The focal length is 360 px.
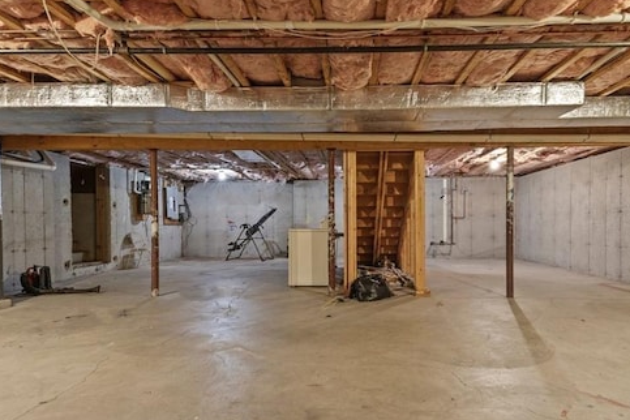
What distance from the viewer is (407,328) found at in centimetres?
313

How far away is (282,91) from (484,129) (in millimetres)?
2584

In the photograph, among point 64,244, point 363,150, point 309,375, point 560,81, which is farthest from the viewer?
point 64,244

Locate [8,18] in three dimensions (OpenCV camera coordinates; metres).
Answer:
(-1.80, -1.12, 2.39)

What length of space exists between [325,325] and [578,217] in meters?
6.01

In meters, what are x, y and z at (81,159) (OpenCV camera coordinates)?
(-4.30, -0.90, 7.23)

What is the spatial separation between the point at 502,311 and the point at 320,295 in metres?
2.20

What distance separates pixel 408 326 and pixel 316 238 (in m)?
2.63

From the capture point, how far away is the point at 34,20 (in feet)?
7.96

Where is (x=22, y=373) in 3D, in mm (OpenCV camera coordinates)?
(-1828, 1040, 2395)

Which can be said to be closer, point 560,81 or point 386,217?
point 560,81

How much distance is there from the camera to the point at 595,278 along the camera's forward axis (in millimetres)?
5689

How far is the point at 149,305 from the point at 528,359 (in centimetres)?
390

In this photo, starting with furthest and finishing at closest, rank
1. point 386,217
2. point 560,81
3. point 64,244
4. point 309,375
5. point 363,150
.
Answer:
point 64,244 → point 386,217 → point 363,150 → point 560,81 → point 309,375

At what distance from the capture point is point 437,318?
11.1 ft

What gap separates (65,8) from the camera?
91.8 inches

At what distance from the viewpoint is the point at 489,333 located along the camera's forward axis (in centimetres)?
291

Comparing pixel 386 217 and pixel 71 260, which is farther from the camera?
pixel 71 260

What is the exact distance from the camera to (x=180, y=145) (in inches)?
191

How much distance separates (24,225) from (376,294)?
5465 millimetres

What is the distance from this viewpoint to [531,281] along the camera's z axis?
5.47 meters

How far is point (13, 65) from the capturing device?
3069 mm
